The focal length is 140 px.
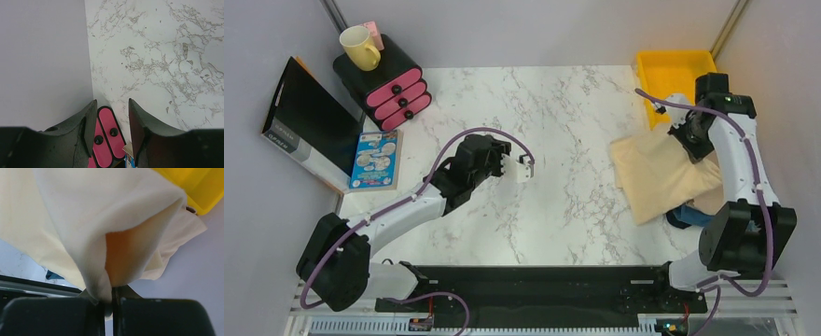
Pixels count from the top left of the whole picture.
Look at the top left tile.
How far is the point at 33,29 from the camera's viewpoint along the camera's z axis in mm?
428

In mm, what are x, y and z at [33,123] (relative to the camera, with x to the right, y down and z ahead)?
(-324, 156, 546)

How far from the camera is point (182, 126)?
0.871ft

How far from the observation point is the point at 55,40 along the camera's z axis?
47.7 cm

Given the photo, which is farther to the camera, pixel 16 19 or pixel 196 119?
pixel 16 19

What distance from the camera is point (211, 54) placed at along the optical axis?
0.191m

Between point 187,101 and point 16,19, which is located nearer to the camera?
point 187,101

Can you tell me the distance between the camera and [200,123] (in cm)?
23.3

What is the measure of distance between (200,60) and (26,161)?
23.7 centimetres

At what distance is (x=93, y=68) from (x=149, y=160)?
20.71 inches

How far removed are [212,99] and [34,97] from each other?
540 mm

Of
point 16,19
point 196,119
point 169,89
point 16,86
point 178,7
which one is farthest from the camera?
point 16,86

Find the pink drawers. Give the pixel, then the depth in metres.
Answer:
[107,120], 0.489 metres

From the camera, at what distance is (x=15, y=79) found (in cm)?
45.1

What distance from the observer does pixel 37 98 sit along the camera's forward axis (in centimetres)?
51.6

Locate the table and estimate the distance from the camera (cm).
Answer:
(157,52), 27.0 cm

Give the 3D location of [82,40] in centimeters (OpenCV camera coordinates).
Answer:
(-12.4, -16.9, 53.1)

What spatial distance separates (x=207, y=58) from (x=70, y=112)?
57.1 cm

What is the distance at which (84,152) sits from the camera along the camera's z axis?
3.27 inches
